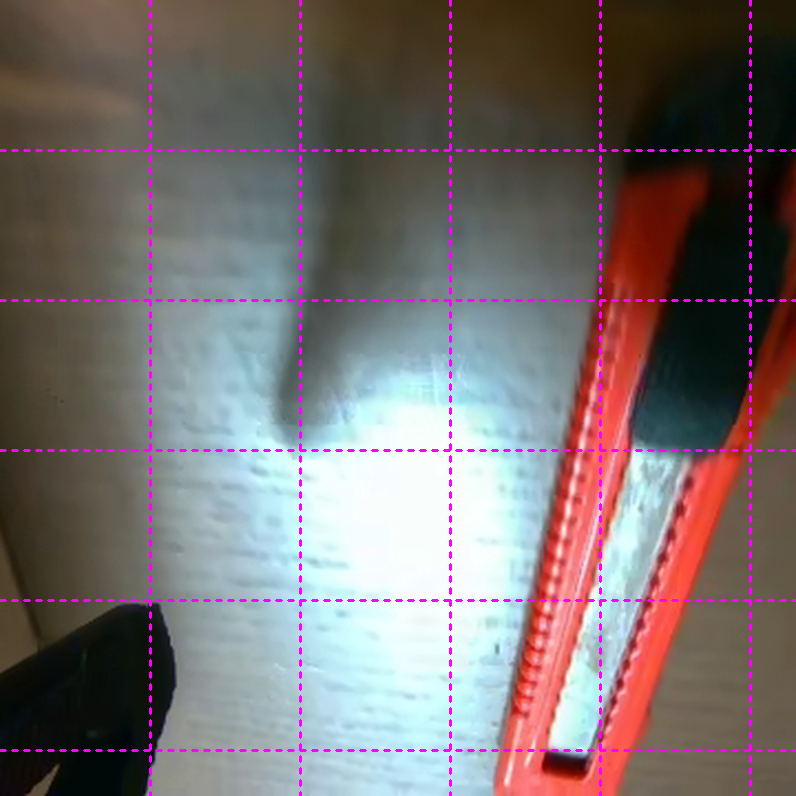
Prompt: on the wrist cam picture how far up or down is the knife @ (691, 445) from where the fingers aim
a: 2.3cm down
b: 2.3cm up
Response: b

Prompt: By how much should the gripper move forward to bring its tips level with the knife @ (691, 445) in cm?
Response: 1.7cm

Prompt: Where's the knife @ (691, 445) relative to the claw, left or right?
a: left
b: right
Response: b

